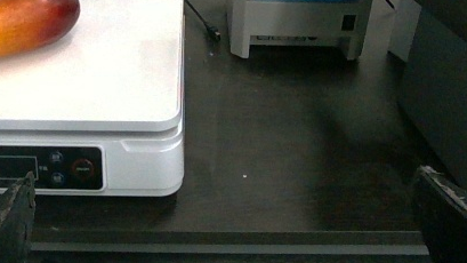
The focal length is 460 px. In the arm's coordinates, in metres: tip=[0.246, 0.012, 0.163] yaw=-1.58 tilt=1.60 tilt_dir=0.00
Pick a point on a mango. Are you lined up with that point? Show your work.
Mango: at (18, 20)
Going straight down, the gripper lands: below the picture
Offset right in the picture ≈ -0.154 m
Offset up in the picture ≈ 0.305 m
Picture right, in the arm's axes = (cos(yaw), sin(yaw)) = (cos(-1.58), sin(-1.58)) = (-0.009, -1.000)
Picture up, in the arm's axes = (-sin(yaw), cos(yaw)) = (1.000, -0.009)
Move = offset right × picture right + offset up × picture up = -0.154 × (-0.009, -1.000) + 0.305 × (1.000, -0.009) = (0.306, 0.151) m
Goal = tip + move = (0.246, 0.012) + (0.306, 0.151) = (0.552, 0.163) m
Length of the move = √(0.306² + 0.151²) = 0.341 m
Lined up (within 0.02 m)? 0.341 ≥ 0.02, so no
